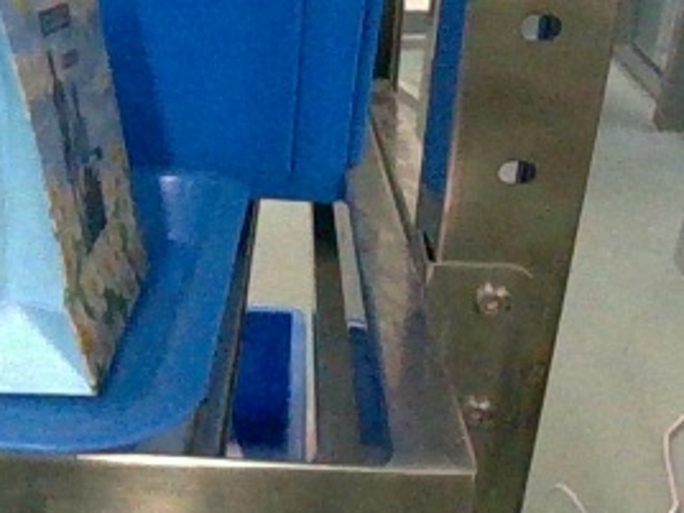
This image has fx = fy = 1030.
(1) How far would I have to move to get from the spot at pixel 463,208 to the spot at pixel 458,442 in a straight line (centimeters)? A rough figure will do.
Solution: 12 cm
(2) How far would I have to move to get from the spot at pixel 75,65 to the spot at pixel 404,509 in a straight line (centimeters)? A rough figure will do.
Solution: 19 cm
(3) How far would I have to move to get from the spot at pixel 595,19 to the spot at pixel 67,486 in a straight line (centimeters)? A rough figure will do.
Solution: 21 cm
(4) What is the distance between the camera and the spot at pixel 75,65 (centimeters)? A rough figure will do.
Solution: 34 cm
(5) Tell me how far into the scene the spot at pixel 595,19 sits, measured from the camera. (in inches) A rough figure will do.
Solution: 13 in
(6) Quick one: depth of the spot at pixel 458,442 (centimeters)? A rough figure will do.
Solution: 25 cm
